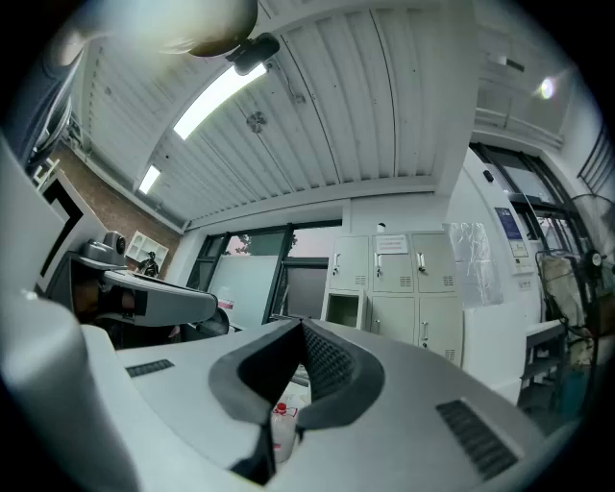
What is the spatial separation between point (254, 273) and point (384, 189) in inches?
90.10

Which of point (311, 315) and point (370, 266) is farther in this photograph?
point (311, 315)

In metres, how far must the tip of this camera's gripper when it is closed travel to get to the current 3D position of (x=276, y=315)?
1.888

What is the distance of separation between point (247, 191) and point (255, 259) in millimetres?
1194

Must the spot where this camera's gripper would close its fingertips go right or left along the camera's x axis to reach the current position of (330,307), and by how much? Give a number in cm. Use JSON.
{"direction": "right", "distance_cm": 18.0}

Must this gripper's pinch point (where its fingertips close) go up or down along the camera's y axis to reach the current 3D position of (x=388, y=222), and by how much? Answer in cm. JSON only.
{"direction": "up", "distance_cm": 34.5}

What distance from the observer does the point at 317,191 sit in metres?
2.029

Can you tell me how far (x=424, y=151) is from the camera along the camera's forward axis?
3.902ft

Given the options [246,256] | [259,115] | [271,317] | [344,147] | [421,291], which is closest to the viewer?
[421,291]

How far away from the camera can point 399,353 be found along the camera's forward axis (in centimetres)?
5.7

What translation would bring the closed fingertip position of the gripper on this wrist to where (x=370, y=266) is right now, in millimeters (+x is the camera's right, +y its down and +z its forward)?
(449, 74, 834)

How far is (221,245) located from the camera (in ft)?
9.719

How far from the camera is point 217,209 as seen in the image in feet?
9.474

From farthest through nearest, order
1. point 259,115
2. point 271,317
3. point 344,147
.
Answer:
point 271,317, point 344,147, point 259,115

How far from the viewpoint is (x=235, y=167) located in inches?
73.93

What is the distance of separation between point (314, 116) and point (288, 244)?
5.694ft

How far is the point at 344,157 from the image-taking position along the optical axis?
1.545 metres

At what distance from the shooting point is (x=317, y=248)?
2139mm

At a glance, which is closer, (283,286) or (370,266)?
(370,266)

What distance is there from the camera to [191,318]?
10.8cm

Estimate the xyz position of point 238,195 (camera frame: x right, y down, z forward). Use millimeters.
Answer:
(-1213, -957, 2428)

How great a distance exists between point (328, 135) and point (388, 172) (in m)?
0.888

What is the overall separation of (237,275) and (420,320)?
2.604m

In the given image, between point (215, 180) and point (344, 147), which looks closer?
point (344, 147)

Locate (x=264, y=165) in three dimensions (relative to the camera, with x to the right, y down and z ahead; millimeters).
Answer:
(-564, -1139, 1818)

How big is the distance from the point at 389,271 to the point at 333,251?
42.6 centimetres

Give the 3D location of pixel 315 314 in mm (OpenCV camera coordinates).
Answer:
(132, 876, 1815)
